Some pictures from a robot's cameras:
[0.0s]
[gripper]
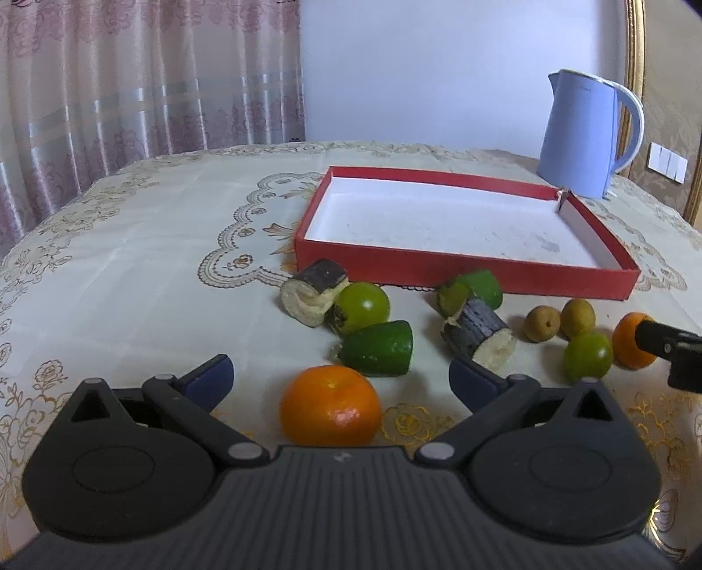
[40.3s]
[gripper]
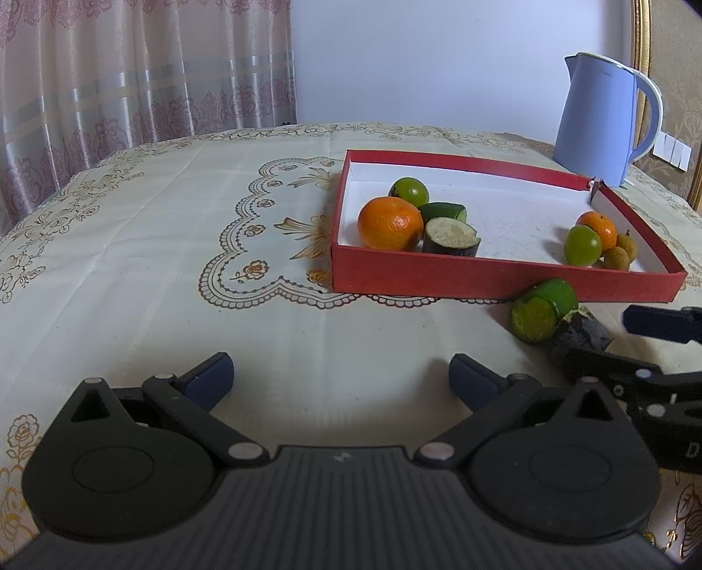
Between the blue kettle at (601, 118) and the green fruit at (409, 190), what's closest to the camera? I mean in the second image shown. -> the green fruit
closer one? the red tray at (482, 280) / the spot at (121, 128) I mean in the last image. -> the red tray at (482, 280)
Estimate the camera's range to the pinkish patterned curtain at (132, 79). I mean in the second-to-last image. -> roughly 592 millimeters
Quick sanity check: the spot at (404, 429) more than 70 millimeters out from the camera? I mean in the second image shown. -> yes
